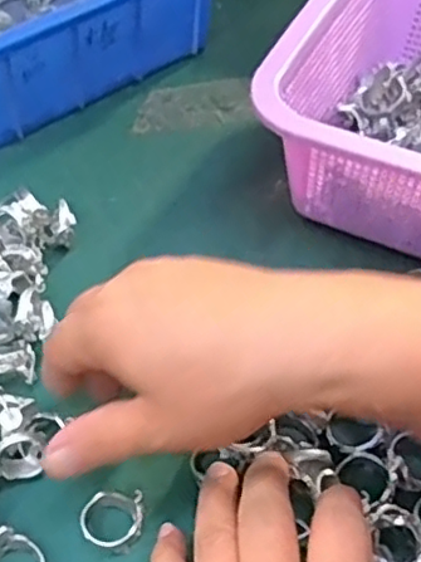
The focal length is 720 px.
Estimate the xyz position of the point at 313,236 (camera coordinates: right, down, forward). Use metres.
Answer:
(0.055, -0.023, 0.411)

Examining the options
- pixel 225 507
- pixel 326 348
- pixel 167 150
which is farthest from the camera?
pixel 167 150

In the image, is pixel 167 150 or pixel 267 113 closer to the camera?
pixel 267 113

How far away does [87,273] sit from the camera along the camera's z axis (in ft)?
1.285

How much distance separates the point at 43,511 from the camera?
11.64 inches

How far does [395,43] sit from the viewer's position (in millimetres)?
495

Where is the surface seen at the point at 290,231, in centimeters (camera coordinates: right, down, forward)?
(4.3, -2.6, 41.4)

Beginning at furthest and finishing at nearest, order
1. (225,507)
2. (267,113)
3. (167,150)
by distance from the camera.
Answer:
(167,150), (267,113), (225,507)

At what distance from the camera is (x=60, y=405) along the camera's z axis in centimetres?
33.6

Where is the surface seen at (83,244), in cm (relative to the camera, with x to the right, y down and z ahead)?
(-7.1, -2.0, 40.4)

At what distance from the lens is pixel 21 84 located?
433mm

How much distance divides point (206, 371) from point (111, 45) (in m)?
0.294

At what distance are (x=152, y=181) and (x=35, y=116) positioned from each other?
0.086 metres

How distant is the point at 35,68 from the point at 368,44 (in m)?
0.203

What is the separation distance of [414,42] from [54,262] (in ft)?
0.893

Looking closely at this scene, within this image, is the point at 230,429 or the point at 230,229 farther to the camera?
the point at 230,229

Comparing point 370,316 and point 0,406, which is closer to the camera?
point 370,316

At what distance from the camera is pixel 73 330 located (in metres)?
0.256

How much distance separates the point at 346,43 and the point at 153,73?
126 millimetres

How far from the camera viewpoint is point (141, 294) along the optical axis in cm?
25.2

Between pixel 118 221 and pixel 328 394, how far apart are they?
0.705ft

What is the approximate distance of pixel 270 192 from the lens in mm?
434

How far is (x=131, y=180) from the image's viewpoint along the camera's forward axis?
0.439m
